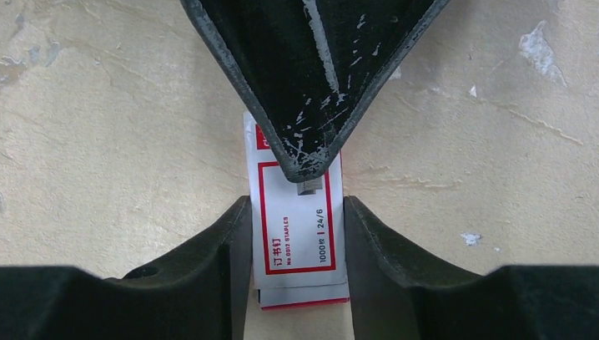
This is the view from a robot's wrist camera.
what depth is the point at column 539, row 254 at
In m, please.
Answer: 0.156 metres
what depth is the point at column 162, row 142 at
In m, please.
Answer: 0.154 metres
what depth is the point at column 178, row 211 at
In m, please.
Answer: 0.154 metres
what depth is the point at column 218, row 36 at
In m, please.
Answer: 0.076 metres
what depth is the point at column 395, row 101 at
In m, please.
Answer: 0.156 metres
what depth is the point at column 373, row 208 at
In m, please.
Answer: 0.155 metres
